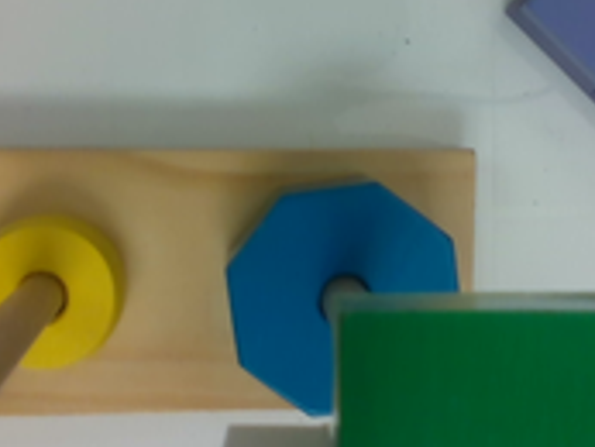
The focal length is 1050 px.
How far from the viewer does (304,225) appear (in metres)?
0.315

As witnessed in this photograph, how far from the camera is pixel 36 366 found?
0.326 meters

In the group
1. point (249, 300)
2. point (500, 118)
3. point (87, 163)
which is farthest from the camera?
point (500, 118)

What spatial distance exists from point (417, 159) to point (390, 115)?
0.025 m

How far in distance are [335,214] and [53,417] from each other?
0.424 feet

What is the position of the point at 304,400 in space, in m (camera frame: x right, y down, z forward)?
(0.002, 0.053, 0.320)

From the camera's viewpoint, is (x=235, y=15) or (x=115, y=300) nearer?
(x=115, y=300)

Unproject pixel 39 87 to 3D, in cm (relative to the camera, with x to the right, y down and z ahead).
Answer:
(-8.7, -4.6, 35.6)

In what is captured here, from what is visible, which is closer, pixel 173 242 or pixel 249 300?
pixel 249 300

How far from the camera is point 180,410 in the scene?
35.3 cm

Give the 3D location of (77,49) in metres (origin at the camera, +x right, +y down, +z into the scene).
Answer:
(-0.074, -0.059, 0.355)

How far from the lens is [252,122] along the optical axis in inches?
14.20

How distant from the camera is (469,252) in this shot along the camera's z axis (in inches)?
13.83

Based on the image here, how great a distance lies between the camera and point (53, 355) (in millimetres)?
327

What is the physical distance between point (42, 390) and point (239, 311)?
7.8 cm

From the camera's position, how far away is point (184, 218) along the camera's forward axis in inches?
13.54

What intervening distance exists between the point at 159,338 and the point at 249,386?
34 mm

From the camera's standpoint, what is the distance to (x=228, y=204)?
0.344 m

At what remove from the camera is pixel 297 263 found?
12.43 inches

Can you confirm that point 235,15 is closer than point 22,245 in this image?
No

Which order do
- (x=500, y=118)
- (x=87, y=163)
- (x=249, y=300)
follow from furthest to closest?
(x=500, y=118) → (x=87, y=163) → (x=249, y=300)

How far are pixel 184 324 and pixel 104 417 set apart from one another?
49mm
